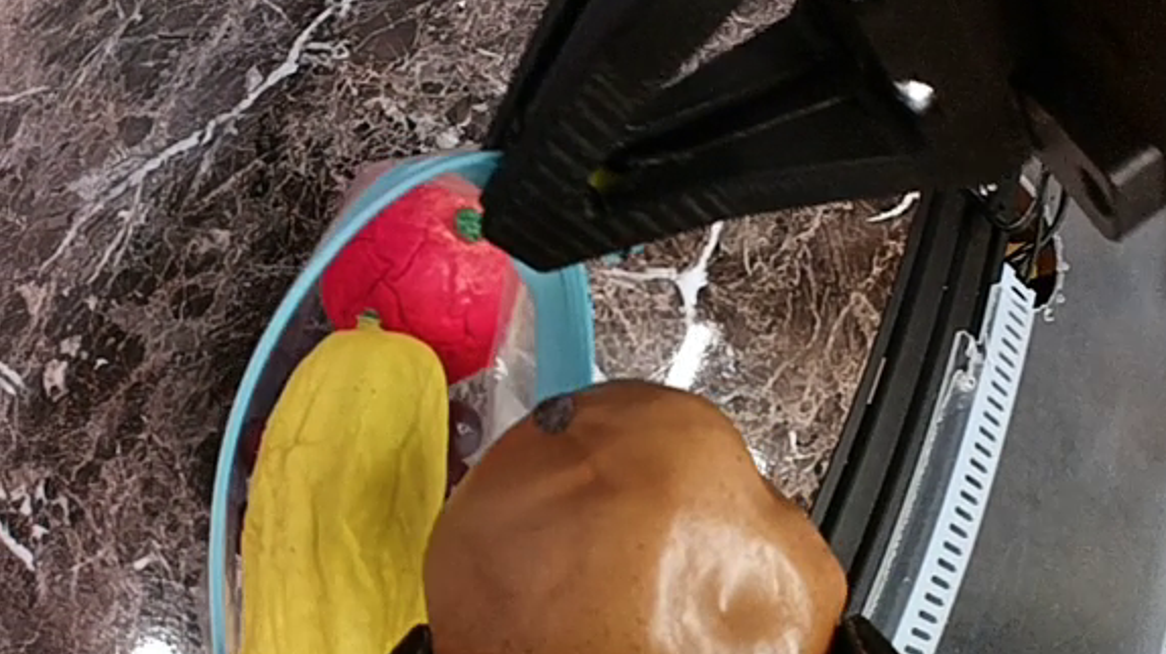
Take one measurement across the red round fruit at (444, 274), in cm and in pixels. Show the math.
Real span ≈ 4.7 cm
Edges: (359, 234), (511, 307)
Span in pixels = √((511 − 359)² + (307 − 234)²) = 169 px
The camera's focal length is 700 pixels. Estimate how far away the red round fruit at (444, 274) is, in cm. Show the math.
Depth = focal length × real span / span in pixels = 700 × 4.7 / 169 = 19.5 cm
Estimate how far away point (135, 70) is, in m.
0.251
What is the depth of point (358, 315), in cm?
17.9
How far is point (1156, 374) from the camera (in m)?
0.501
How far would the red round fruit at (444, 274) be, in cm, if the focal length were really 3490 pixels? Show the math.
Depth = focal length × real span / span in pixels = 3490 × 4.7 / 169 = 97.1 cm
